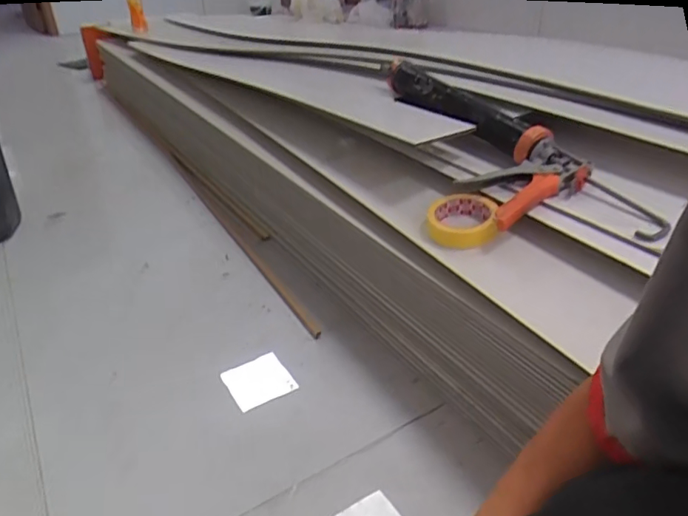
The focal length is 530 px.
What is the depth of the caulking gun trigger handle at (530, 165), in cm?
75.4
